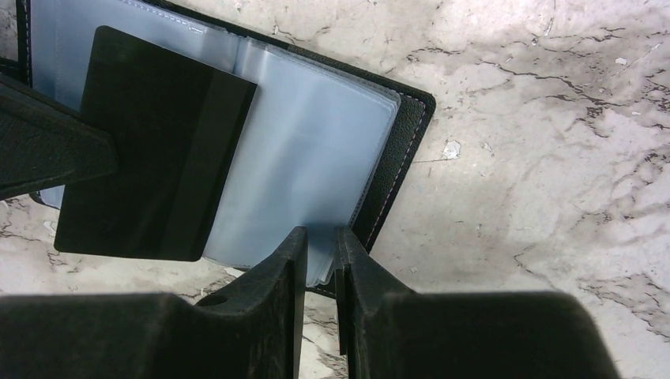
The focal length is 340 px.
Relative to the camera, the counter near (553, 118) sits at a depth of 0.128 m.
Along the camera's viewing axis, the point at (393, 240) is 0.155 m out.
Seen from the camera, the point at (217, 191) lies at a depth of 0.142 m.
Comparing the point at (470, 209) and the point at (7, 139), the smaller distance from the camera belongs to the point at (7, 139).
